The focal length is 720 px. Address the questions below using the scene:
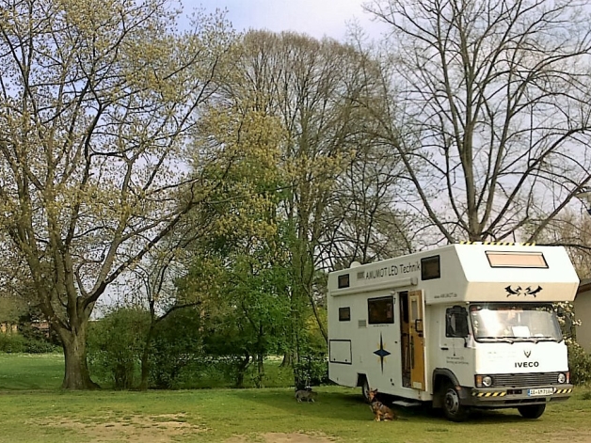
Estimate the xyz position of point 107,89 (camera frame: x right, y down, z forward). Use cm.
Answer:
(-537, -377, 2040)

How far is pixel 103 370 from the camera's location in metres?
26.0

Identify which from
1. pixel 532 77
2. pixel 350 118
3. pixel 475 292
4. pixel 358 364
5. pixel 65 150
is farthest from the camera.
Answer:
pixel 350 118

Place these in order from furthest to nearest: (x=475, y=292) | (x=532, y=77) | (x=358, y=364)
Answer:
(x=532, y=77) → (x=358, y=364) → (x=475, y=292)

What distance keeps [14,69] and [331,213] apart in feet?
45.9

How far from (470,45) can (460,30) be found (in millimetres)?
627

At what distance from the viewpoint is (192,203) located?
67.6 ft

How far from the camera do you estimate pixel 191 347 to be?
2673cm

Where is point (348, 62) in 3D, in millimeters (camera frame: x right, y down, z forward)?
(2280, -6824, 30785)

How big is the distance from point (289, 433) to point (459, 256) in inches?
165

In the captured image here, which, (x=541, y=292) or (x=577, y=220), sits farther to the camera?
(x=577, y=220)

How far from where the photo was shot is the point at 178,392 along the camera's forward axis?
21.6m

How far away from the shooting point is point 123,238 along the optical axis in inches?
810

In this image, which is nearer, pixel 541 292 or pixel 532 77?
pixel 541 292

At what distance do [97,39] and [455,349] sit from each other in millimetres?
13494

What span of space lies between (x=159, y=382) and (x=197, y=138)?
1027 cm

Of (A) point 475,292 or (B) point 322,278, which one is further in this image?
(B) point 322,278

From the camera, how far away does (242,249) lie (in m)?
26.2

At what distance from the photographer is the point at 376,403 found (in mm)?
13415

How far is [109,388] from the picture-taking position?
2481cm

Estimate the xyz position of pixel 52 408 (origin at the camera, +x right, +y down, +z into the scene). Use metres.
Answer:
(-5.24, 4.04, 15.34)

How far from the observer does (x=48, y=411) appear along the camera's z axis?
14.8 meters

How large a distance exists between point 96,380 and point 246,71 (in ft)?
43.3
